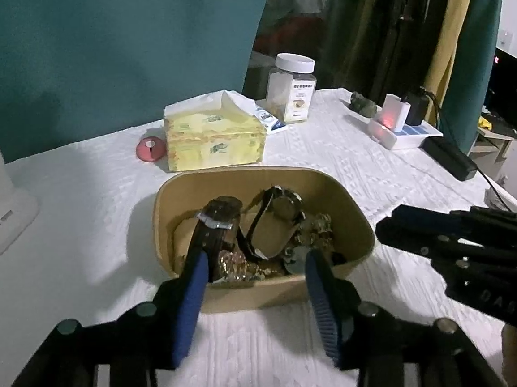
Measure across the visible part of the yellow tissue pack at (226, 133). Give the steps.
True size ≈ 11.6 cm
Opposite edges: (167, 140), (265, 129)
Size in pixels = √((265 - 167)² + (140 - 129)²) = 99 px
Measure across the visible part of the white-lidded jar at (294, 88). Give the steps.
True size ≈ 8.0 cm
Opposite edges: (267, 84), (313, 92)
Size in pixels = √((313 - 267)² + (92 - 84)²) = 47 px
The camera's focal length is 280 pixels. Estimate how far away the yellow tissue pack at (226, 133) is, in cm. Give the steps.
Distance from the camera = focal length · true size / size in pixels = 280 · 11.6 / 99 = 32.8 cm
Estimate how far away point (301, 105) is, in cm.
44.9
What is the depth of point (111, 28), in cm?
26.5
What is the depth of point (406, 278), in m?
0.23
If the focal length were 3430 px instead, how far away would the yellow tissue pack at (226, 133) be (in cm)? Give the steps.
Distance from the camera = focal length · true size / size in pixels = 3430 · 11.6 / 99 = 401.9 cm
